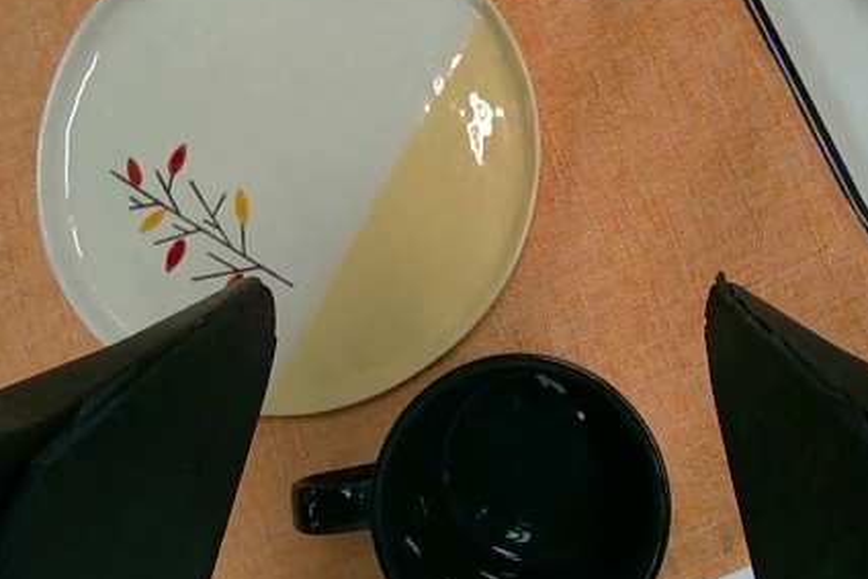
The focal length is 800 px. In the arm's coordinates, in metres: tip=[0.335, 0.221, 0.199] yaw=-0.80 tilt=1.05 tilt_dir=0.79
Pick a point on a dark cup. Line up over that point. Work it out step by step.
Dark cup: pixel (514, 506)
Spot straight below the gripper: (521, 322)
Gap right in the picture ≈ -0.003 m
Gap up in the picture ≈ -0.070 m
Picture right, in the arm's axes = (cos(yaw), sin(yaw)) = (cos(-0.80), sin(-0.80)) = (0.697, -0.717)
Picture up, in the arm's axes = (-sin(yaw), cos(yaw)) = (0.717, 0.697)
Move = gap right · picture right + gap up · picture up = -0.003 · (0.697, -0.717) + (-0.070) · (0.717, 0.697) = (-0.052, -0.047) m
Goal = tip + move = (0.335, 0.221) + (-0.052, -0.047) = (0.283, 0.174) m
Distance to move = √((-0.052)² + (-0.047)²) = 0.070 m
Lined up before moving (within 0.02 m)? 0.070 ≥ 0.02, so no
